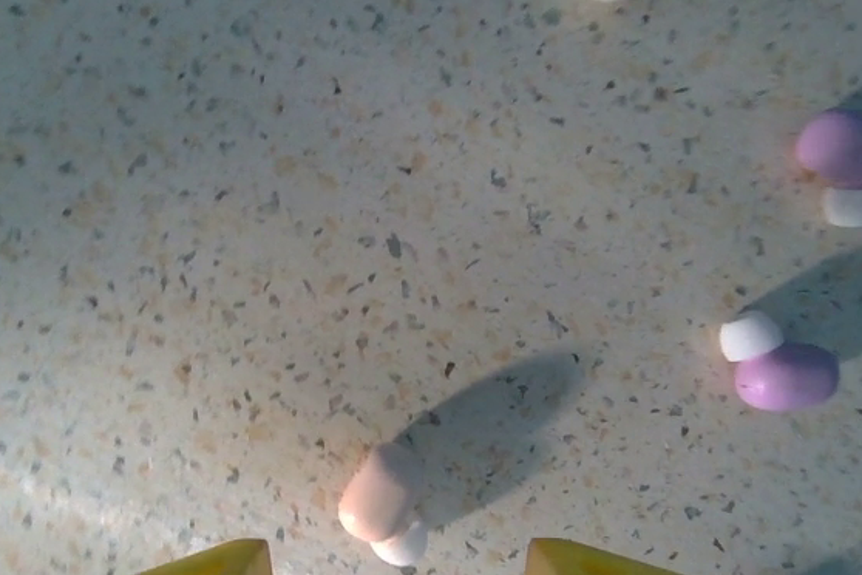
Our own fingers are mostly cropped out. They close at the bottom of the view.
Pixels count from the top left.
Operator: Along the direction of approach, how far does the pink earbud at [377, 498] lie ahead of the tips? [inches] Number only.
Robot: 1.4
